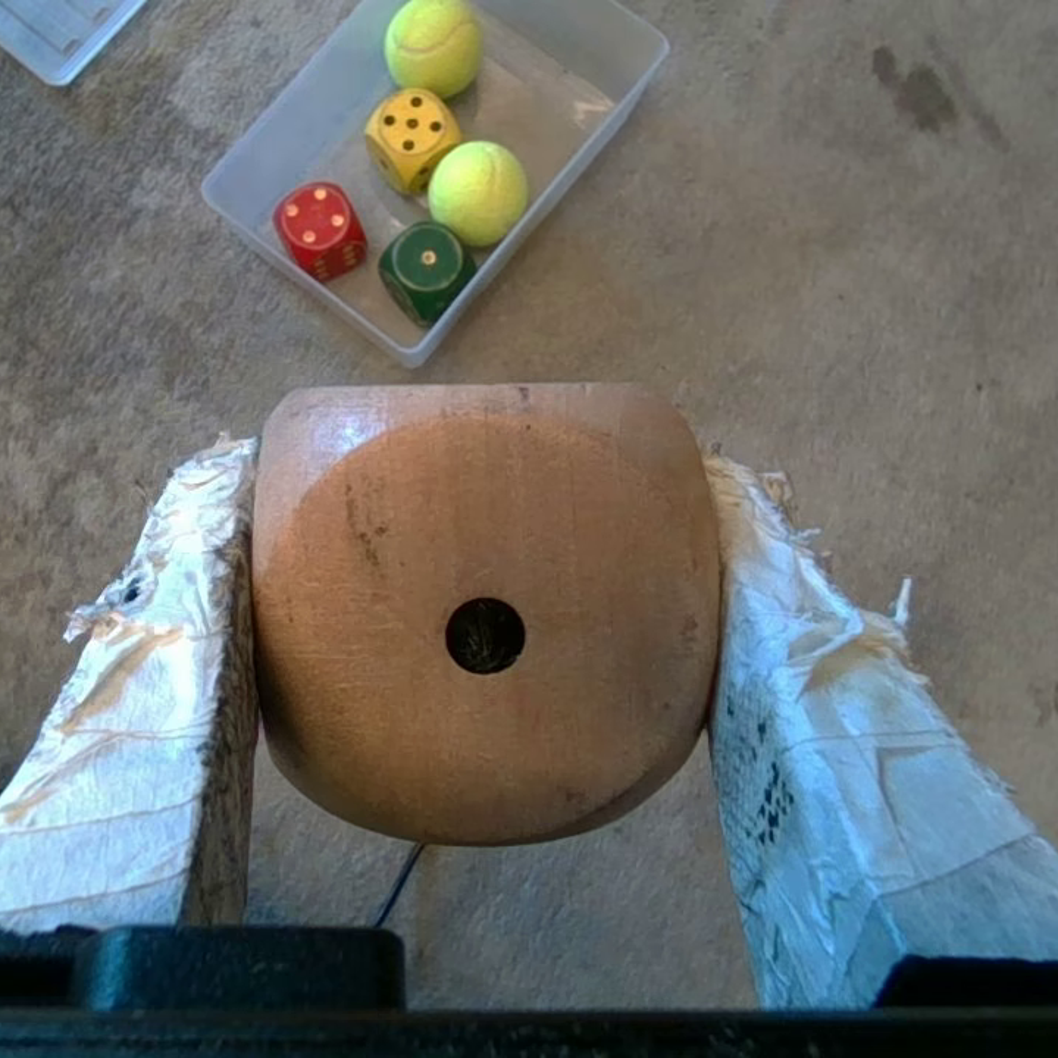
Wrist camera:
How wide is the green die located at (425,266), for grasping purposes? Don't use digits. six centimetres
